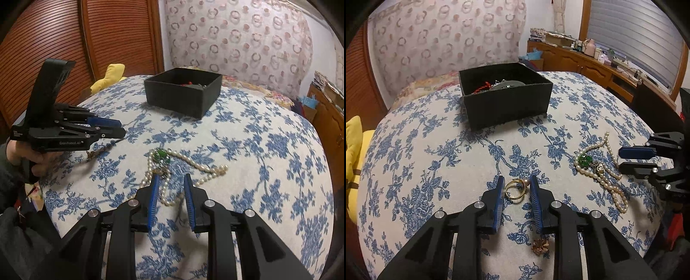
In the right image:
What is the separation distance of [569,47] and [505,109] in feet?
5.891

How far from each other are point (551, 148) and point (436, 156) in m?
0.153

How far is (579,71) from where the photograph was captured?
1223 mm

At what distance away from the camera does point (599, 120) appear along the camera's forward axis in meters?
0.221

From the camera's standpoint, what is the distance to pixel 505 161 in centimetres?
15.3

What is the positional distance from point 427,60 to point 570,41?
6.565ft

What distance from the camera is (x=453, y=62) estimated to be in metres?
1.479

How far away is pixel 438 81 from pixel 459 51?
2.870 ft

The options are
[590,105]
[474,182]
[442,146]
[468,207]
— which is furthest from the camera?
[590,105]

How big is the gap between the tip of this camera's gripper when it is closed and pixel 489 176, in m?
0.031

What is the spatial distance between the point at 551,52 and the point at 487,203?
1.957 metres

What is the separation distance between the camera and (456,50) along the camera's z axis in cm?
136.3

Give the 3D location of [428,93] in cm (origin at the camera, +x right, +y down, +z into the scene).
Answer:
(-73.1, -43.8, 83.9)

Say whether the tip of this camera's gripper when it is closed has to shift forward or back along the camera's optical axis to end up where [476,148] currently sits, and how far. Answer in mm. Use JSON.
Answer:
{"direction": "forward", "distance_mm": 32}

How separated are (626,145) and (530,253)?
0.230 metres

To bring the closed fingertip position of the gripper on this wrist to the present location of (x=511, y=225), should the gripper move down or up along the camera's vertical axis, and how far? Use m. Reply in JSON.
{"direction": "down", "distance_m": 0.038}

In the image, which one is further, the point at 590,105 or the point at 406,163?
the point at 590,105

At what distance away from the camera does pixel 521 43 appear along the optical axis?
172.1cm

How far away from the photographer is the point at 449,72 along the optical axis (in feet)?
5.119

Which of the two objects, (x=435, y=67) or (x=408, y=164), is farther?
(x=435, y=67)

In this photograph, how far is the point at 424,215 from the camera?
0.100 meters

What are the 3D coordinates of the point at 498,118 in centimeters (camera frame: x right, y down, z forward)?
(-2.8, -4.0, 18.5)

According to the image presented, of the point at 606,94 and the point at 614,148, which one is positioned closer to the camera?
the point at 614,148

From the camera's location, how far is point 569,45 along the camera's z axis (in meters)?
1.307

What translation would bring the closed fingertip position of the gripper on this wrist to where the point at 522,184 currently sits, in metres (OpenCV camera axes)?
(0.005, 0.004, 0.002)

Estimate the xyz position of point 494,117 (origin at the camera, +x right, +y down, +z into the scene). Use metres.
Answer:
(-0.033, -0.040, 0.180)

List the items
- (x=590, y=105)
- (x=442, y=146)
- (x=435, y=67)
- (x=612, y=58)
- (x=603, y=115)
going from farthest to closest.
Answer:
(x=435, y=67) > (x=612, y=58) > (x=590, y=105) > (x=603, y=115) > (x=442, y=146)
